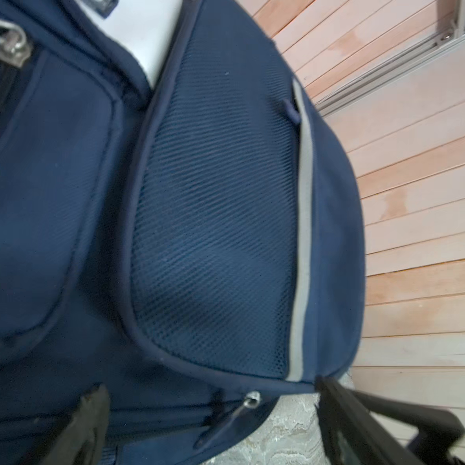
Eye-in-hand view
If the camera pans left, will the metal zip slider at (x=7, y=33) drift toward the middle of the frame?
Options: no | yes
Answer: yes
If the camera swivels sideways, in which direction, left or right, does the metal zip slider get centred before it is lost?
Options: left | right
Answer: left
